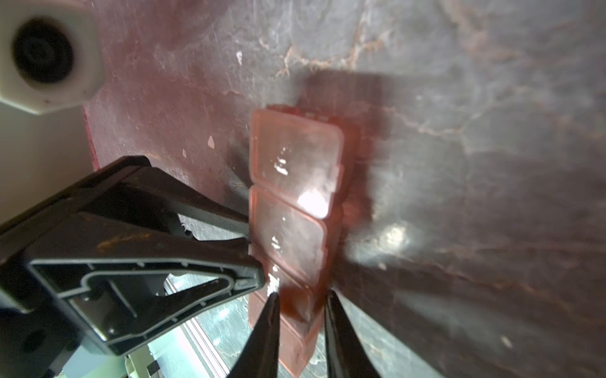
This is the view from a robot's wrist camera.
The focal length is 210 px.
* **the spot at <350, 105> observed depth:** 7.7 cm
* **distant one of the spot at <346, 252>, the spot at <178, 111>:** the spot at <178, 111>
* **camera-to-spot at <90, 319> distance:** 8.8 cm
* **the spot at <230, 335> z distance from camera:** 21.0 cm
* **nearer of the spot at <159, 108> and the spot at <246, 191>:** the spot at <246, 191>
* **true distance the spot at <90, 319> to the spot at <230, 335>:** 15.1 cm
